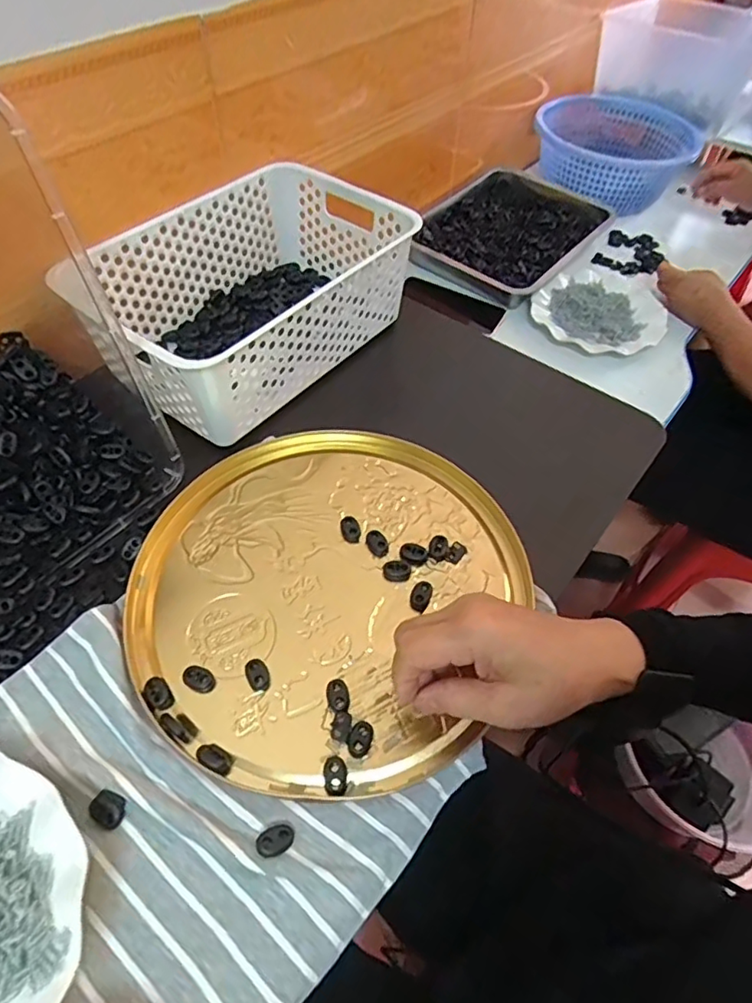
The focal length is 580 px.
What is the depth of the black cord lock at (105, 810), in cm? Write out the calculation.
Edges: (119, 794), (101, 829)
True span ≈ 2.4 cm
Apparent span = sqrt((119 - 101)^2 + (829 - 794)^2) = 39 px
Depth = focal length * true span / apparent span = 580 * 2.4 / 39 = 35.7 cm
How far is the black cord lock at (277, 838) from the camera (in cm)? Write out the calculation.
Edges: (255, 840), (294, 840)
True span ≈ 2.3 cm
Apparent span = 294 - 255 = 39 px
Depth = focal length * true span / apparent span = 580 * 2.3 / 39 = 34.2 cm
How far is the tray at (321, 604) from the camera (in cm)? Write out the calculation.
Edges: (123, 604), (535, 604)
True span ≈ 31.4 cm
Apparent span = 535 - 123 = 412 px
Depth = focal length * true span / apparent span = 580 * 31.4 / 412 = 44.2 cm
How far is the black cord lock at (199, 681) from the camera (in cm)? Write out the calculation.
Edges: (182, 679), (215, 679)
True span ≈ 2.3 cm
Apparent span = 215 - 182 = 33 px
Depth = focal length * true span / apparent span = 580 * 2.3 / 33 = 40.4 cm
